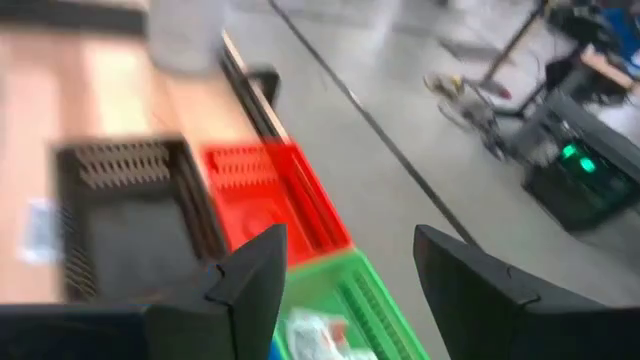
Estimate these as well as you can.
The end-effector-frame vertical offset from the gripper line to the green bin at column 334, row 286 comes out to sixteen centimetres down.
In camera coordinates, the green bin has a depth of thirty-three centimetres.
